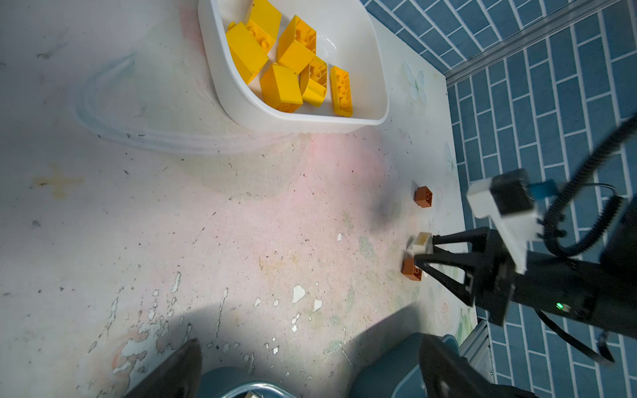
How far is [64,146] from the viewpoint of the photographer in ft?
0.537

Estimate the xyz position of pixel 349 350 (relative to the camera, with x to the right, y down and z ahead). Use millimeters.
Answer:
(57, 178, 323)

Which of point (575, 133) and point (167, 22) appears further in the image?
point (575, 133)

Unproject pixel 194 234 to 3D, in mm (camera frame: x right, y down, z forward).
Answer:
(-109, 15, 212)

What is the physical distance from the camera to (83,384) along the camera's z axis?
0.158 metres

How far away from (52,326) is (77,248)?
0.050 m

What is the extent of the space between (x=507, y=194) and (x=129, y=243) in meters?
0.319

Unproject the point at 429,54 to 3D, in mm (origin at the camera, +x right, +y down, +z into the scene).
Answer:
(329, -423, 618)

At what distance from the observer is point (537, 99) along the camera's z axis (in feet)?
1.918

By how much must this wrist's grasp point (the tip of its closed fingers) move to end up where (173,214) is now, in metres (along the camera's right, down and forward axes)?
(-0.123, -0.054, 0.109)

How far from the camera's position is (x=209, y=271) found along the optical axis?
0.217 m

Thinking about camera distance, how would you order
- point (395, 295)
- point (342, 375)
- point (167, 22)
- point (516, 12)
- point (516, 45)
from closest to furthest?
point (167, 22) → point (342, 375) → point (395, 295) → point (516, 12) → point (516, 45)

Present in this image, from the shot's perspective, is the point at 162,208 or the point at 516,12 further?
the point at 516,12

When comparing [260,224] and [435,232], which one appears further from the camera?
[435,232]

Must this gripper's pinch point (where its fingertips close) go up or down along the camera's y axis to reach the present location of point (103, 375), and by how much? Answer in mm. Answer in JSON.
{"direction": "down", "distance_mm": 58}

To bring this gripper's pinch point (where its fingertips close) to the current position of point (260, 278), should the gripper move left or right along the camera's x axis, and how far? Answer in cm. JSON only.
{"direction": "left", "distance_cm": 5.5}

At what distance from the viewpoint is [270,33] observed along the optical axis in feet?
0.808

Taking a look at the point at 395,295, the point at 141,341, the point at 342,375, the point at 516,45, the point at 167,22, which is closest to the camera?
the point at 141,341

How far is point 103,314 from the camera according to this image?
16.8 cm

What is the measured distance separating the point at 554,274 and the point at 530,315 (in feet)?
1.940

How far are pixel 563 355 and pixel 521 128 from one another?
1.863ft

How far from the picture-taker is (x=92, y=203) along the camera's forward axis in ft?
0.558

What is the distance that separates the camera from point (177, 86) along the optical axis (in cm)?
21.4

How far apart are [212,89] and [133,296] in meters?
0.197

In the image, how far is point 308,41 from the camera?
0.881 ft

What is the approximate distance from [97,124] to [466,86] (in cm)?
88.9

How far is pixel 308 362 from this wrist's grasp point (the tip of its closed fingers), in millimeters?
216
